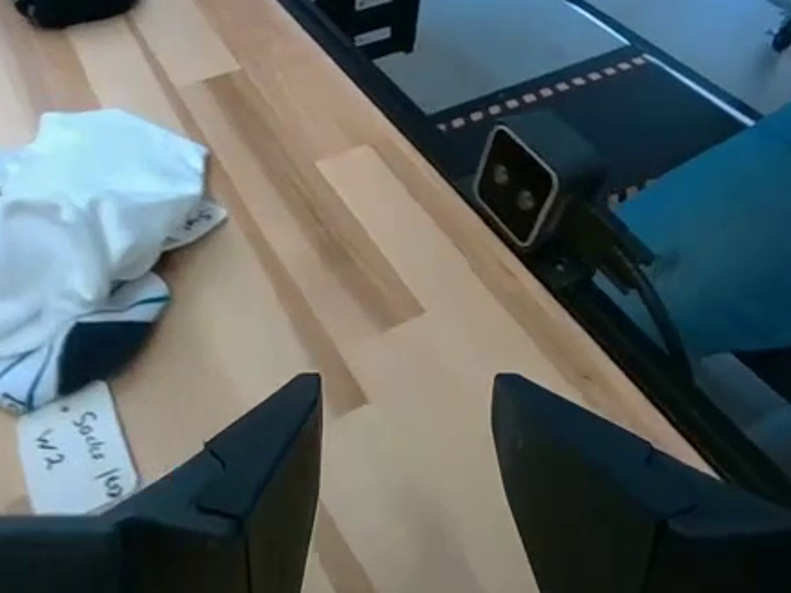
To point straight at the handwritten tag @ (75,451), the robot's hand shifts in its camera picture down.
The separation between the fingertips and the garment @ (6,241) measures 7.5 inches.
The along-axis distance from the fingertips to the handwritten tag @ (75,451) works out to 3.5 inches.
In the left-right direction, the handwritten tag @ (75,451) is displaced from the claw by 4.5 inches to the left.
